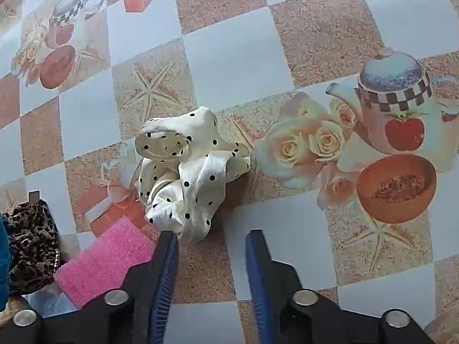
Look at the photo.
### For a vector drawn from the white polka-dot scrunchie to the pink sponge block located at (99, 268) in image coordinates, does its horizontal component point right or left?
Left

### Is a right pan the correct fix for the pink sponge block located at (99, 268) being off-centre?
No

